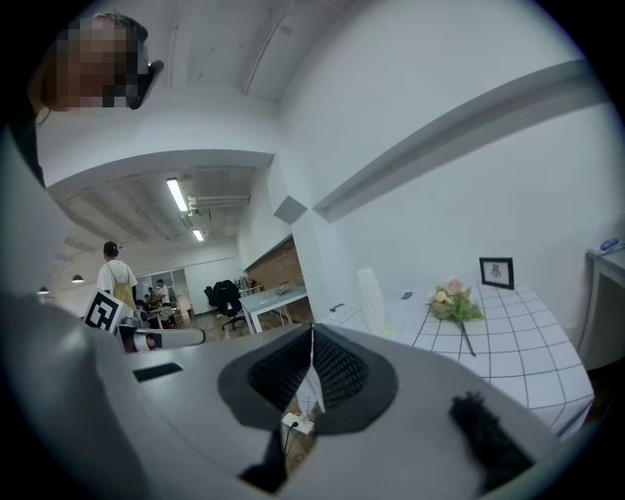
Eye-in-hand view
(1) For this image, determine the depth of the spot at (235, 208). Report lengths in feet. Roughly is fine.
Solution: That's 13 feet.
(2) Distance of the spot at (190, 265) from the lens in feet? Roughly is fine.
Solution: Estimated at 15 feet.
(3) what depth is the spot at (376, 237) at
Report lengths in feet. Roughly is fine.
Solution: The spot at (376, 237) sits about 3 feet away.
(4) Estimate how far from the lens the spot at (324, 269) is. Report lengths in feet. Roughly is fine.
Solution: Roughly 4 feet from the viewpoint.
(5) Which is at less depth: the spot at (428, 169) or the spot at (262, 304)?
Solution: It's the spot at (428, 169).
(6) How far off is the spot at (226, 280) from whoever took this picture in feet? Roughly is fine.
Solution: About 9 feet from the camera.
